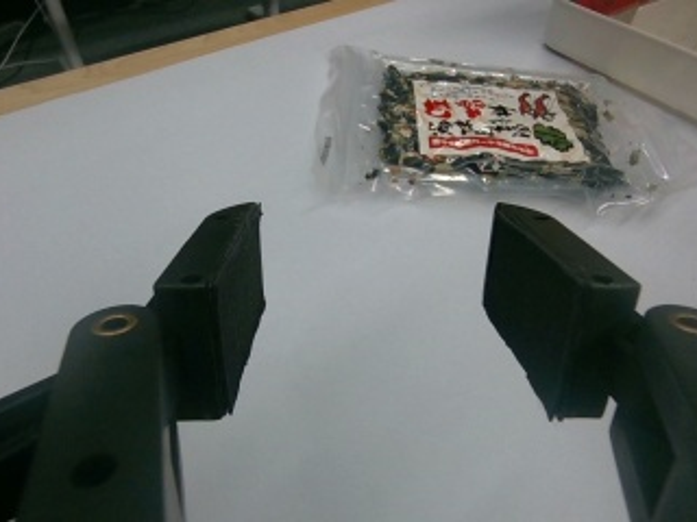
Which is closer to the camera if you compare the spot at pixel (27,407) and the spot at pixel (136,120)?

The spot at pixel (27,407)

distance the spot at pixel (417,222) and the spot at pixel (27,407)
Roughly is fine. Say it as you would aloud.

Ten inches

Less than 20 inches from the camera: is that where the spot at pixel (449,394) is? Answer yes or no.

Yes

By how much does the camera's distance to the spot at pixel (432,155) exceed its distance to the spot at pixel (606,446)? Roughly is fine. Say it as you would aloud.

Four inches

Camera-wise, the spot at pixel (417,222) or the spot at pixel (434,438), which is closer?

The spot at pixel (434,438)

